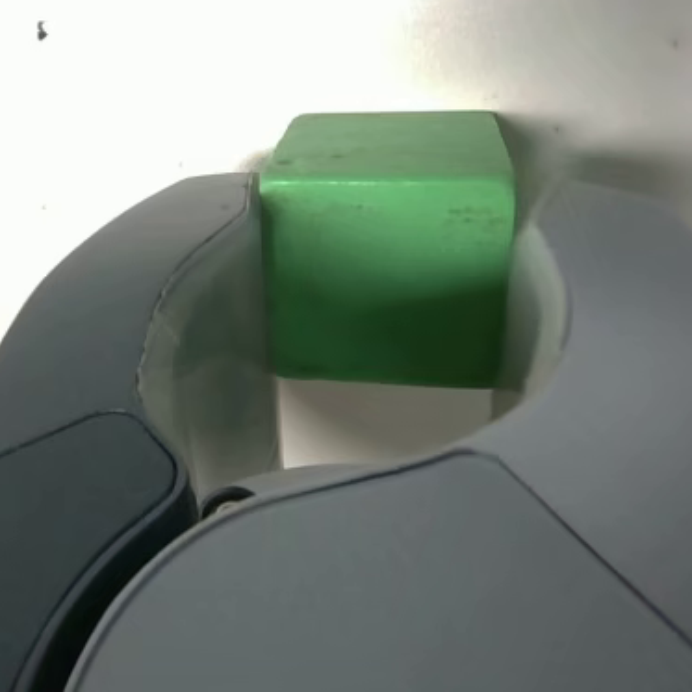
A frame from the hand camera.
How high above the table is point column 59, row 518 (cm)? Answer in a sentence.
Relative to the table, the height of point column 59, row 518 is 10.4 centimetres.

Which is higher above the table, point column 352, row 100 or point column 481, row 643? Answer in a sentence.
The one that's higher is point column 481, row 643.

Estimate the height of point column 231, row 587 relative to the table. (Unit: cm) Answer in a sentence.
Point column 231, row 587 is 11.0 centimetres above the table.

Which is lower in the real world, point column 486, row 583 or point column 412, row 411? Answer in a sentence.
Of point column 486, row 583 and point column 412, row 411, point column 412, row 411 is lower.

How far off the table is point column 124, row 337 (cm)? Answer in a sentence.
Point column 124, row 337 is 8.1 centimetres above the table.

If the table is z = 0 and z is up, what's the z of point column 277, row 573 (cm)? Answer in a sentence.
Relative to the table, the height of point column 277, row 573 is 10.9 centimetres.

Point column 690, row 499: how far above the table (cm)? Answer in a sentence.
Point column 690, row 499 is 9.8 centimetres above the table.

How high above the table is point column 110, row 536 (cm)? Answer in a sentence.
Relative to the table, the height of point column 110, row 536 is 10.5 centimetres.

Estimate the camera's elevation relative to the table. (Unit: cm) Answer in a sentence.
The lens's height over the table is 14.8 centimetres.

